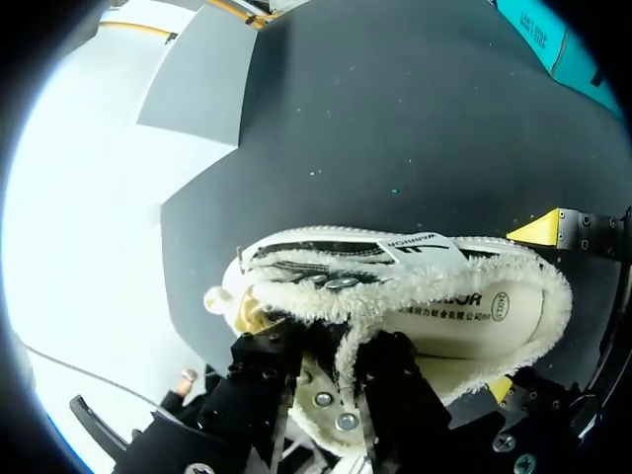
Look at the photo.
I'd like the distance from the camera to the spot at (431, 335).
Approx. 11.1 centimetres
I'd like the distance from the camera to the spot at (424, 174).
Approx. 12.8 centimetres
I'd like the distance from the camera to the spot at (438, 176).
Approx. 12.3 centimetres
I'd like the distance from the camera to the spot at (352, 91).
Approx. 14.9 centimetres
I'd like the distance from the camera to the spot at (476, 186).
Approx. 10.9 centimetres
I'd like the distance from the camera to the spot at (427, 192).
Approx. 12.8 centimetres
